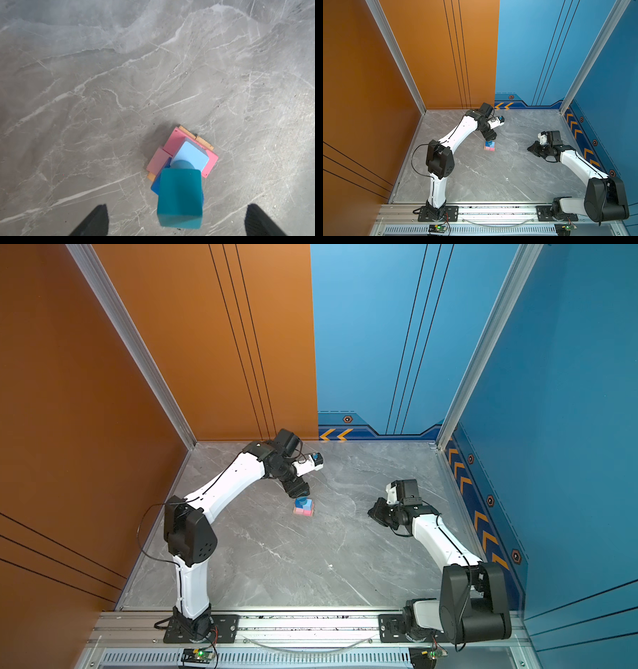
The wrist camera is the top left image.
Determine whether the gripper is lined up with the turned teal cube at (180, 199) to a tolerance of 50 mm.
yes
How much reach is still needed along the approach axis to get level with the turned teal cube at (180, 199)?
31 mm
